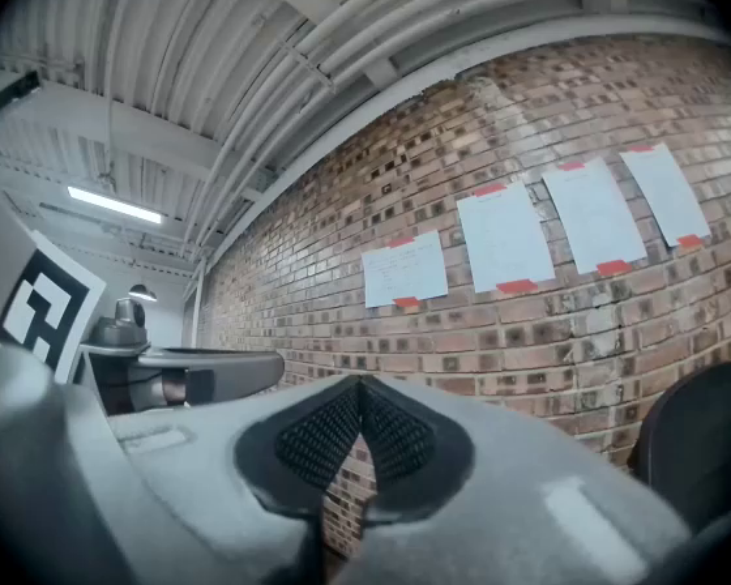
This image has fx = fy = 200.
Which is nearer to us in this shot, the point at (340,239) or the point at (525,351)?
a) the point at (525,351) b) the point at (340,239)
a) the point at (525,351)
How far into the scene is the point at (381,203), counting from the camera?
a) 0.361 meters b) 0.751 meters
b) 0.751 meters
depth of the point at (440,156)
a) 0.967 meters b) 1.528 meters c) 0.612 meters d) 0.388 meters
c) 0.612 meters
